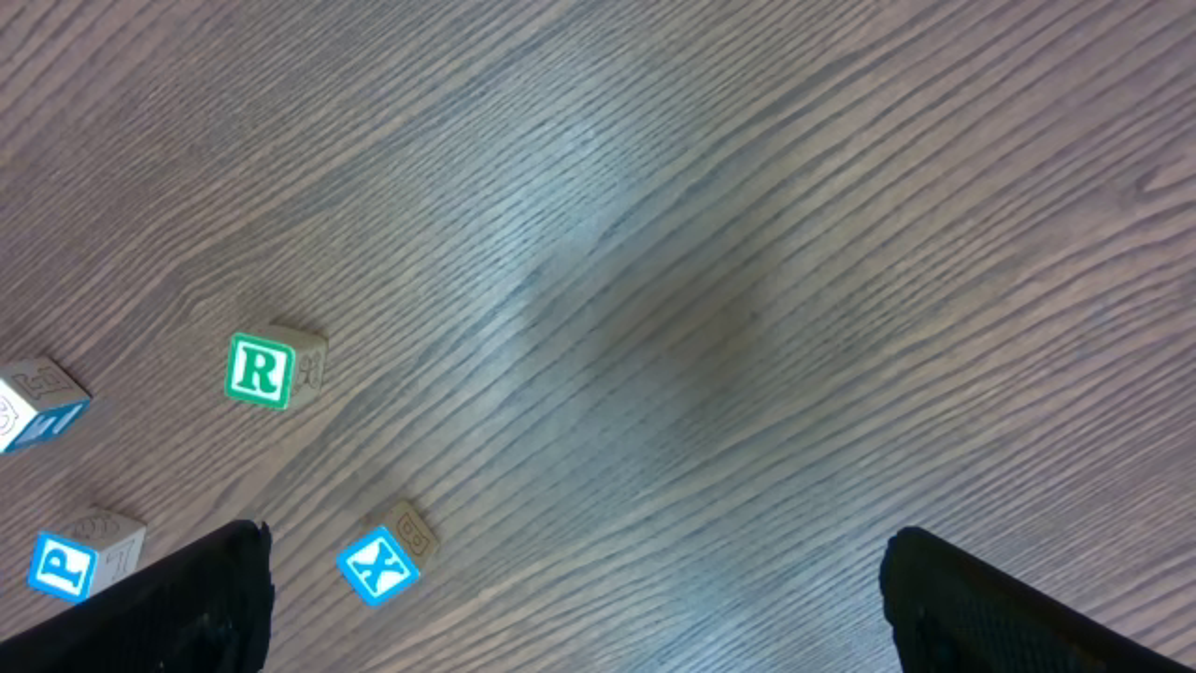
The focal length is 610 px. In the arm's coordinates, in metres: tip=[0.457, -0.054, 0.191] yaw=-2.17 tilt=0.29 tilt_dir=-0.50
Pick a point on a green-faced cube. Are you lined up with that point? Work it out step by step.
Green-faced cube: at (281, 354)
Going straight down, the gripper lands at: (607, 350)
Error right in the image ≈ -0.144 m
Error up in the image ≈ 0.001 m
Image right, in the arm's axes = (cos(yaw), sin(yaw)) = (cos(-2.17), sin(-2.17)) = (-0.564, -0.826)
Image up, in the arm's axes = (-sin(yaw), cos(yaw)) = (0.826, -0.564)
Move = error right × image right + error up × image up = -0.144 × (-0.564, -0.826) + 0.001 × (0.826, -0.564) = (0.082, 0.118) m
Target = tip + move = (0.457, -0.054) + (0.082, 0.118) = (0.539, 0.064) m
Distance to move = √(0.082² + 0.118²) = 0.144 m
Lined up (within 0.02 m)? 0.144 ≥ 0.02, so no
